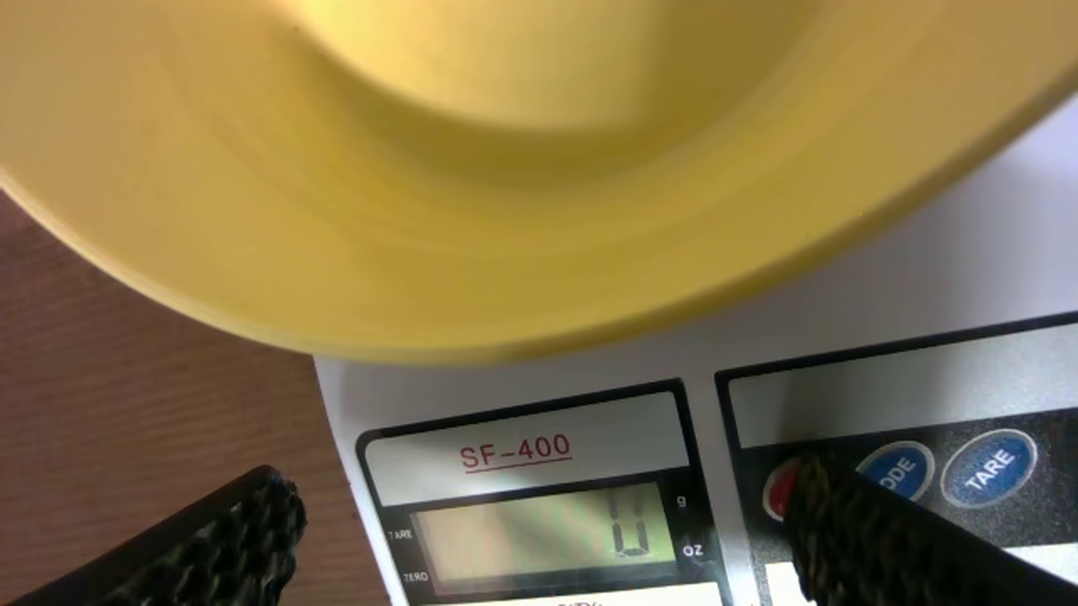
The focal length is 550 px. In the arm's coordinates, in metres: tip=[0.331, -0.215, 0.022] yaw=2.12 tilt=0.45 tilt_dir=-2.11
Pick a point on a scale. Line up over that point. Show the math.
Scale: pixel (504, 379)
Where the gripper would land: (550, 475)
Gap right in the image ~ -0.008 m
Gap up in the image ~ 0.019 m
Image right, in the arm's axes = (cos(yaw), sin(yaw)) = (cos(2.12), sin(2.12)) = (-0.522, 0.853)
Image up, in the arm's axes = (-sin(yaw), cos(yaw)) = (-0.853, -0.522)
Move = gap right * image right + gap up * image up = -0.008 * (-0.522, 0.853) + 0.019 * (-0.853, -0.522) = (-0.012, -0.017) m
Target = tip + move = (0.331, -0.215) + (-0.012, -0.017) = (0.319, -0.232) m
Length of the move = sqrt((-0.012)**2 + (-0.017)**2) = 0.021 m
Lined up before the move (within 0.02 m)? 0.021 >= 0.02, so no
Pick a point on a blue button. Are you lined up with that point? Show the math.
Blue button: pixel (989, 467)
Where the gripper would land: (550, 475)
Gap right in the image ~ 0.074 m
Gap up in the image ~ 0.008 m
Image right, in the arm's axes = (cos(yaw), sin(yaw)) = (cos(2.12), sin(2.12)) = (-0.522, 0.853)
Image up, in the arm's axes = (-sin(yaw), cos(yaw)) = (-0.853, -0.522)
Move = gap right * image right + gap up * image up = 0.074 * (-0.522, 0.853) + 0.008 * (-0.853, -0.522) = (-0.045, 0.059) m
Target = tip + move = (0.331, -0.215) + (-0.045, 0.059) = (0.286, -0.156) m
Length of the move = sqrt((-0.045)**2 + 0.059**2) = 0.074 m
Lined up (within 0.02 m)? 0.074 >= 0.02, so no
